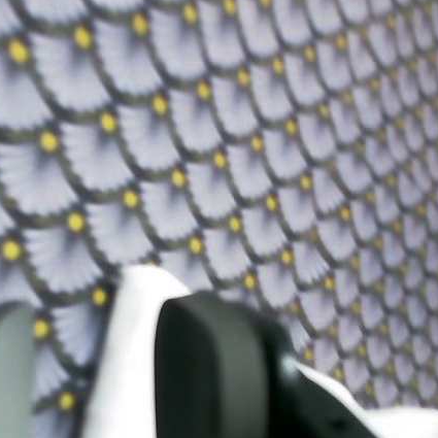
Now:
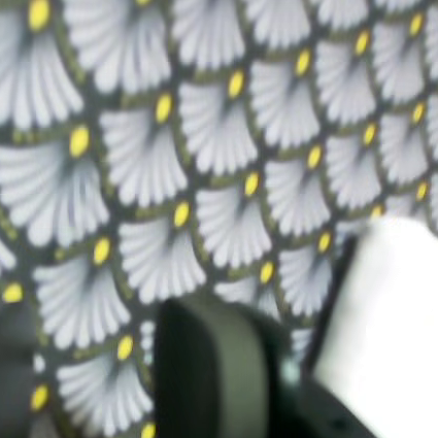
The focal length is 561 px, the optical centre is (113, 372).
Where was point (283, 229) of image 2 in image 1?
[44, 292]
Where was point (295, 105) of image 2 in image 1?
[39, 183]
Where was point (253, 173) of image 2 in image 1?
[2, 245]
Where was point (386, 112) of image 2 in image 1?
[139, 183]
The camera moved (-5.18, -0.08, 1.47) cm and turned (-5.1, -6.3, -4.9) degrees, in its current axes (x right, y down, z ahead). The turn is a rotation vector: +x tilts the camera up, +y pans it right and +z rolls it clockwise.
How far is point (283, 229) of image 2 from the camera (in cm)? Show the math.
In image 1: (44, 292)
Lens distortion: small
Without the rotation = (44, 292) rotated by (5.1, 6.3, 4.9) degrees = (115, 238)
Disparity in x = 115 − 283 = -168 px
Pixels from centre = 115 − 113 = 2 px
Depth = (focal length × move right − pixels from centre × move ahead) / disparity = (561 × (-5.18) − 2 × 1.47) / (-168) = (-2905.98 − 2.94) / (-168) = -2908.92 / (-168) = 17.3 cm
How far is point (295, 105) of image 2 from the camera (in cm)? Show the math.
In image 1: (39, 183)
Lens distortion: small
Without the rotation = (39, 183) rotated by (5.1, 6.3, 4.9) degrees = (119, 124)
Disparity in x = 119 − 295 = -176 px
Pixels from centre = 119 − 113 = 6 px
Depth = (focal length × move right − pixels from centre × move ahead) / disparity = (561 × (-5.18) − 6 × 1.47) / (-176) = (-2905.98 − 8.82) / (-176) = -2914.8 / (-176) = 16.6 cm
